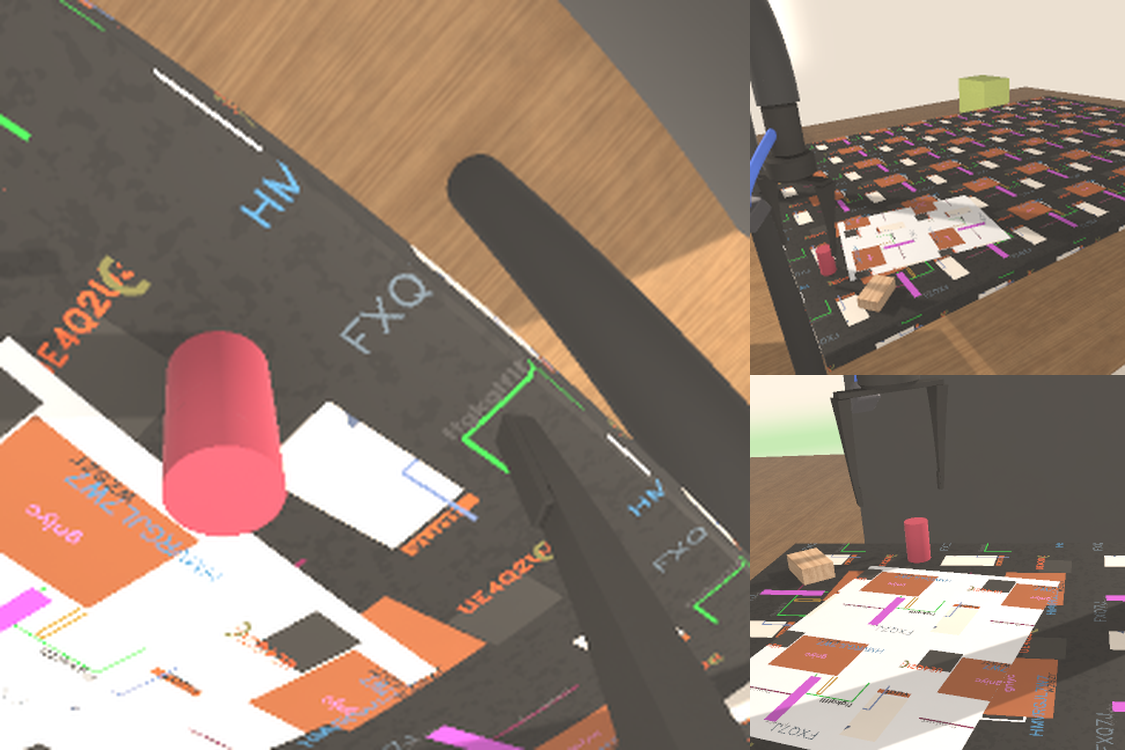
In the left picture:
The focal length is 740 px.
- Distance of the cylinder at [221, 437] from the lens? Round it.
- 0.15 m.
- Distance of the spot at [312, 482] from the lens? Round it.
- 0.21 m.
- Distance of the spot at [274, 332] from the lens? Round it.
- 0.18 m.
